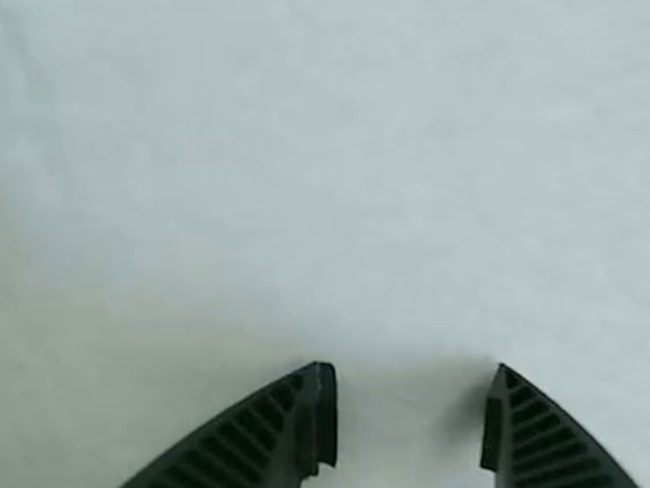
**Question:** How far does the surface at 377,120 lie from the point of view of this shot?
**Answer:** approximately 133 millimeters

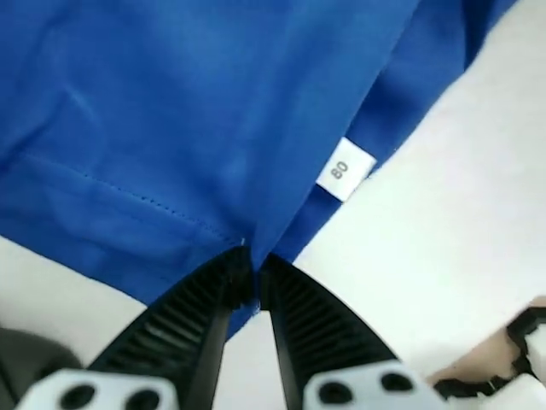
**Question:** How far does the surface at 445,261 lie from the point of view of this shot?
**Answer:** approximately 152 millimeters

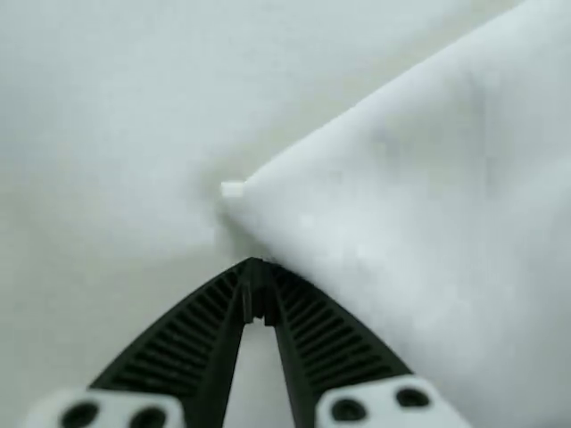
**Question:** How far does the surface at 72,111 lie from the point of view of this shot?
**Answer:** approximately 139 millimeters

